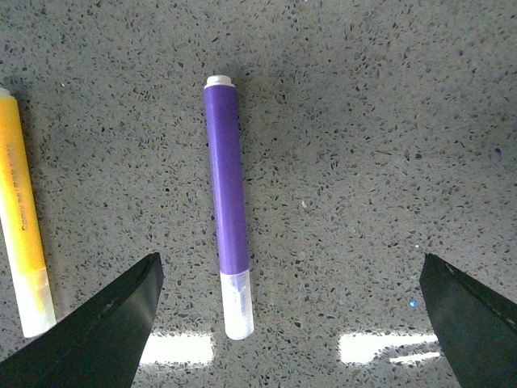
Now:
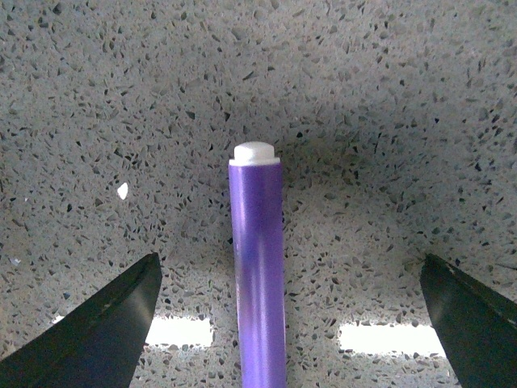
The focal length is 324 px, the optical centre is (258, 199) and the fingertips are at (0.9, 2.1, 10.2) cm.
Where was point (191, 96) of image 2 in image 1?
[180, 53]
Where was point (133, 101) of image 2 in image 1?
[145, 58]
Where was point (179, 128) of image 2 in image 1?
[174, 73]
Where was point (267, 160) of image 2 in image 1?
[226, 83]
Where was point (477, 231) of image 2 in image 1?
[362, 130]
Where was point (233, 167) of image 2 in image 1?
[206, 89]
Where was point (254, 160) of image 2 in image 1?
[219, 82]
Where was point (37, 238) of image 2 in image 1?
[81, 151]
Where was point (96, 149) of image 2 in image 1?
[121, 89]
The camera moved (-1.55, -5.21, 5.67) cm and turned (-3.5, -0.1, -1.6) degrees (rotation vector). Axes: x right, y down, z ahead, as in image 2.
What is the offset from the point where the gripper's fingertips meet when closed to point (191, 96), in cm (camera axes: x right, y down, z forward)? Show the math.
Same point in image 1: (180, 53)
Lens distortion: small
With the camera's turn undone = (180, 53) rotated by (3.5, 0.1, 1.6) degrees = (183, 26)
Disparity in y = 26 - 96 = -70 px
Pixels from centre = 26 - 199 = -173 px
Depth = (focal length * move down - pixels from centre * move ahead) / disparity = (324 * (-5.21) - (-173) * 5.67) / (-70) = (-1688.04 - (-980.91)) / (-70) = -707.13 / (-70) = 10.1 cm
Right of the camera = (x - centre x) * depth / focal length = (191 - 258) * 10.1 / 324 = -2.1 cm
Down from the camera = (y - centre y) * depth / focal length = (96 - 199) * 10.1 / 324 = -3.2 cm
Offset = (right, down, depth) - fingertips = (-2.1, -3.2, 10.1) - (0.9, 2.1, 10.2) = (-3.0, -5.3, -0.1) cm
Would closing now pinch that exact spot? no
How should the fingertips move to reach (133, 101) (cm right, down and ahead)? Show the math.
Same point in image 1: (145, 58)
Lens distortion: small
With the camera's turn undone = (145, 58) rotated by (3.5, 0.1, 1.6) degrees = (147, 31)
Disparity in y = 31 - 101 = -70 px
Pixels from centre = 31 - 199 = -168 px
Depth = (focal length * move down - pixels from centre * move ahead) / disparity = (324 * (-5.21) - (-168) * 5.67) / (-70) = (-1688.04 - (-952.56)) / (-70) = -735.48 / (-70) = 10.5 cm
Right of the camera = (x - centre x) * depth / focal length = (133 - 258) * 10.5 / 324 = -4.1 cm
Down from the camera = (y - centre y) * depth / focal length = (101 - 199) * 10.5 / 324 = -3.2 cm
Offset = (right, down, depth) - fingertips = (-4.1, -3.2, 10.5) - (0.9, 2.1, 10.2) = (-5.0, -5.3, 0.3) cm
Would closing now pinch that exact spot? no
